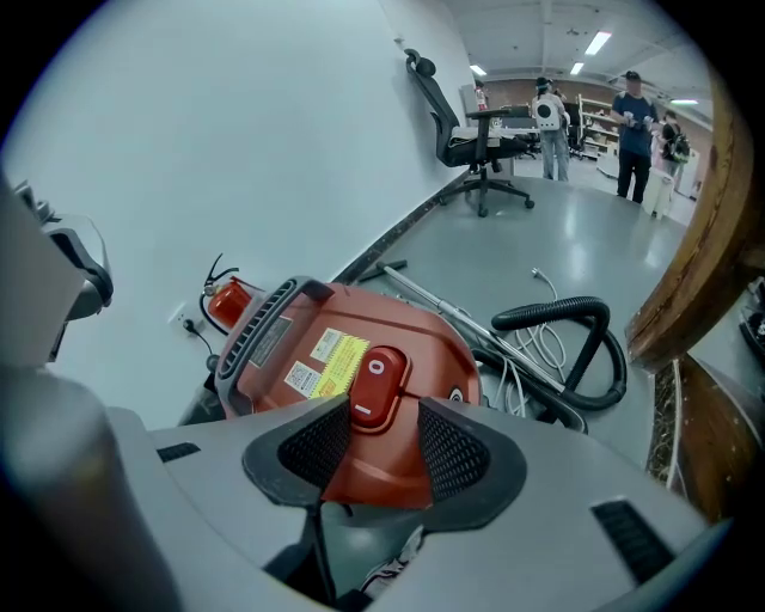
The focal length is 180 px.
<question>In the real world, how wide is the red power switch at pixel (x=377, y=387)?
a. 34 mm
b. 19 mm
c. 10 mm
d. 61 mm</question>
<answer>a</answer>
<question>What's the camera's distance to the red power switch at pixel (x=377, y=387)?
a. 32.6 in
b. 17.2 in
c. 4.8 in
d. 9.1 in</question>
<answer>c</answer>
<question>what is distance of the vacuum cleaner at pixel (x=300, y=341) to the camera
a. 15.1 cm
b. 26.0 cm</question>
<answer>a</answer>
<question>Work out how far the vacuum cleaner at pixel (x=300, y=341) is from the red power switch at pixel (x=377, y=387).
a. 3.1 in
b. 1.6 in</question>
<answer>a</answer>
